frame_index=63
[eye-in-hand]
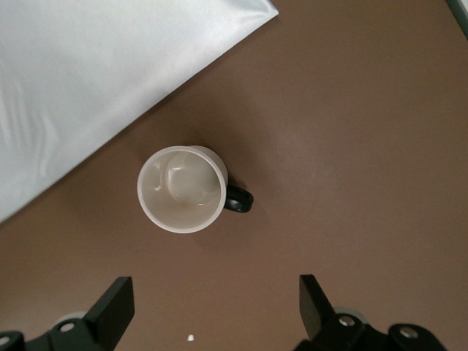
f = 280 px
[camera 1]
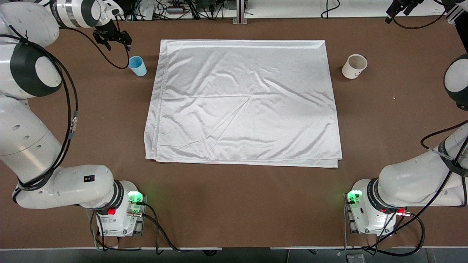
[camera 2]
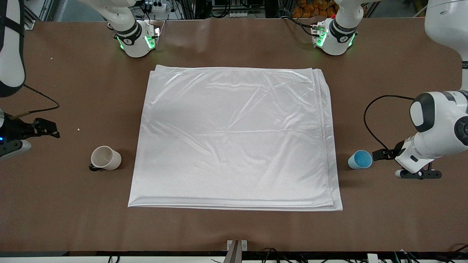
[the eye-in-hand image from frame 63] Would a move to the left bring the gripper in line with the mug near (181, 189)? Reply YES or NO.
YES

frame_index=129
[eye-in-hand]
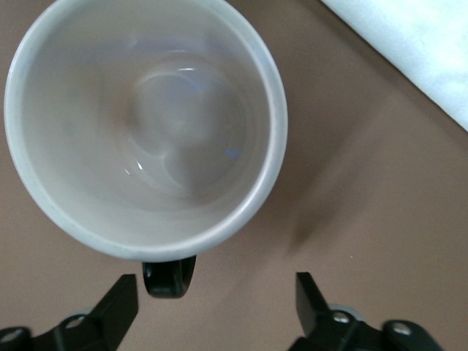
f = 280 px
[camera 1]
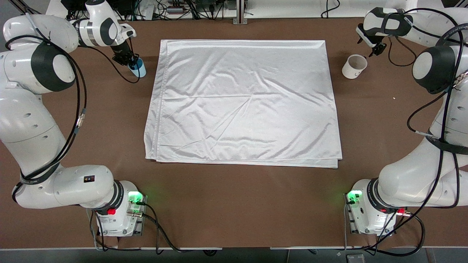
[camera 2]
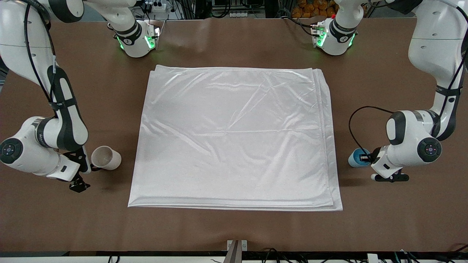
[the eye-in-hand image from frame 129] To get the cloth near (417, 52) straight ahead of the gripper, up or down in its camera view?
Up

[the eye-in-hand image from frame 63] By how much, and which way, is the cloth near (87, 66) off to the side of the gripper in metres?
Left by 0.182 m

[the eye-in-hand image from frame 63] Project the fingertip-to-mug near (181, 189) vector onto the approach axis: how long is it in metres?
0.225 m

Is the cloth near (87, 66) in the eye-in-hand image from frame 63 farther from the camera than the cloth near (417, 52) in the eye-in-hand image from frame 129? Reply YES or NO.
YES

